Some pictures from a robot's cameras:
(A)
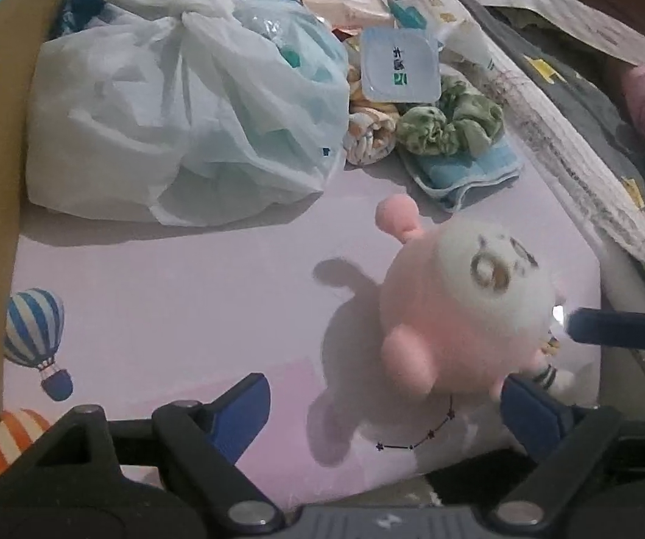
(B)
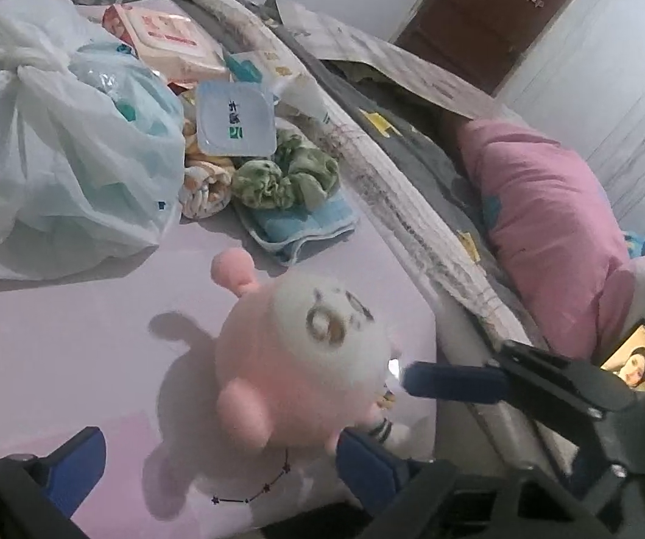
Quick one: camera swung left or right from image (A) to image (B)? right
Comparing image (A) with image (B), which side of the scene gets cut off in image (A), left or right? right
